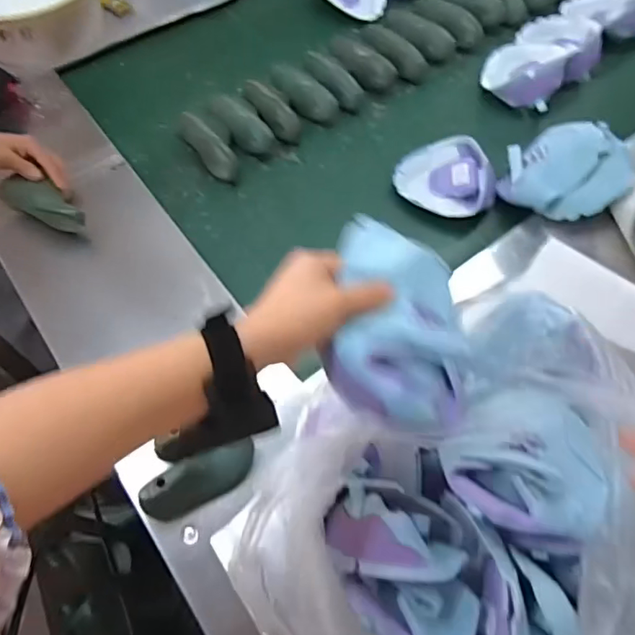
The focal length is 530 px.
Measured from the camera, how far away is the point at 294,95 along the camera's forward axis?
3.086 ft

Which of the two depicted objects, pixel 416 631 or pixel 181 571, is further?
pixel 181 571

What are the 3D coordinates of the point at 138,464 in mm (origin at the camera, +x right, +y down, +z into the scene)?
(-221, 178, 661)

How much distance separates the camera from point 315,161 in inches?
35.50

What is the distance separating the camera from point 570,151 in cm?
80.6

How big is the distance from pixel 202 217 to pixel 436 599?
617mm

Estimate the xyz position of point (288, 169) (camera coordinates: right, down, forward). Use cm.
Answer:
(-5.1, -25.5, 89.2)

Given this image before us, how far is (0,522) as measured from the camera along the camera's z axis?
0.865 feet

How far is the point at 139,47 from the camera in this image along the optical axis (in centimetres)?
105.6

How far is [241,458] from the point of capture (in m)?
0.633

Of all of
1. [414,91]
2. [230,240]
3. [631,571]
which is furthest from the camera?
[414,91]

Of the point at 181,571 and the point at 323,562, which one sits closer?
the point at 323,562

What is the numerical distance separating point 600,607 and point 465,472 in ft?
0.459

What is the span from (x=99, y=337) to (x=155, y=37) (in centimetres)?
72.7

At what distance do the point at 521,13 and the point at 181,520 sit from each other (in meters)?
1.122

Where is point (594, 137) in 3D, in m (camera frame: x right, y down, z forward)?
(0.410, -0.271, 0.801)

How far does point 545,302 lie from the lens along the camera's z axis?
0.629 meters

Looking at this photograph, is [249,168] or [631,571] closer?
[631,571]

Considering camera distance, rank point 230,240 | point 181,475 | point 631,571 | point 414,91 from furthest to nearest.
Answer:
1. point 414,91
2. point 230,240
3. point 181,475
4. point 631,571

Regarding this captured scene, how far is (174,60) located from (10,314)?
0.591m

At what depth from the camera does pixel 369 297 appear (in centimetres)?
37.9

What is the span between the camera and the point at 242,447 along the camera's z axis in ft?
2.065

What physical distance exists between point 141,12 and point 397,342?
1055 millimetres
